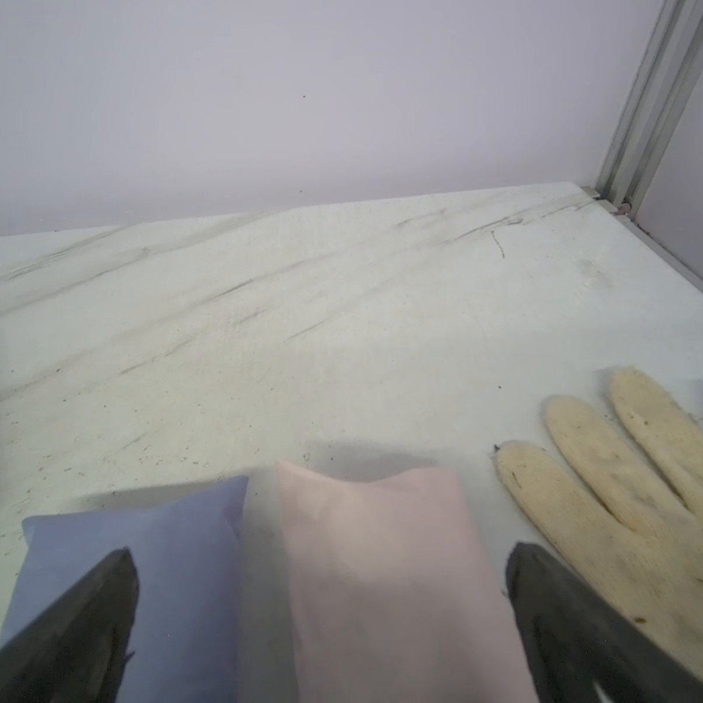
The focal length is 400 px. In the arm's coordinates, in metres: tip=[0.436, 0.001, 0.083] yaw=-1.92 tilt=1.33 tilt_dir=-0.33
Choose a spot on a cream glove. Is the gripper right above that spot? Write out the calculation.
Cream glove: pixel (676, 487)
Where the gripper would land: (333, 653)
Offset right in the image ≈ 0.144 m
Offset up in the image ≈ 0.050 m
Image right, in the arm's axes = (cos(yaw), sin(yaw)) = (cos(-1.92), sin(-1.92)) = (-0.342, -0.940)
Image up, in the arm's axes = (-sin(yaw), cos(yaw)) = (0.940, -0.342)
Move = offset right · image right + offset up · image up = 0.144 · (-0.342, -0.940) + 0.050 · (0.940, -0.342) = (-0.002, -0.152) m
Target = tip + move = (0.436, 0.001) + (-0.002, -0.152) = (0.434, -0.151) m
Length of the move = √((-0.002)² + (-0.152)²) = 0.152 m
Lined up (within 0.02 m)? 0.152 ≥ 0.02, so no
